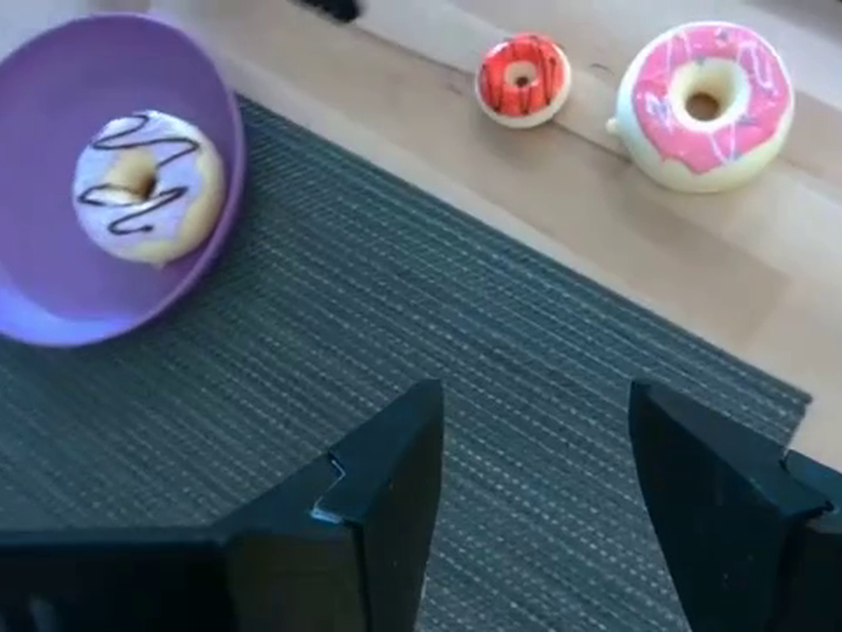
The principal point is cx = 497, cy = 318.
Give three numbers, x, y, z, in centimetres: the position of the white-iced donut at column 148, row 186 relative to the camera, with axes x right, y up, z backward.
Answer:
[-19.4, 7.2, -31.8]
